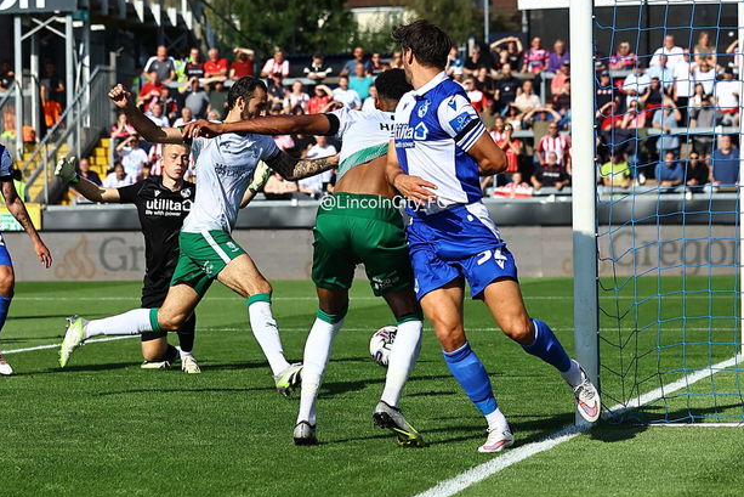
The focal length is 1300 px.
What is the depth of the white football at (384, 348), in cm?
839.1
